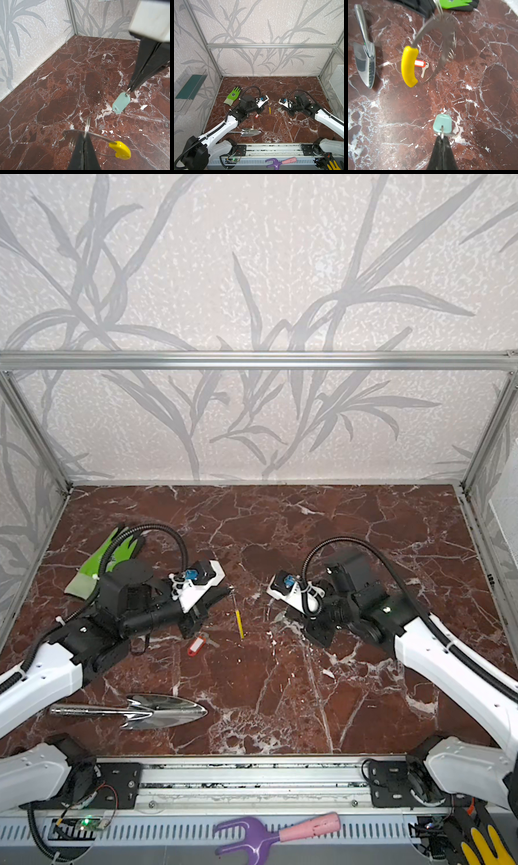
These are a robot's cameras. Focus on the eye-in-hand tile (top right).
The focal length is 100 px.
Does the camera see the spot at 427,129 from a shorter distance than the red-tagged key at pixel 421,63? yep
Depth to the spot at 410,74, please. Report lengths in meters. about 0.131 meters
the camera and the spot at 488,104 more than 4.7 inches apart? yep
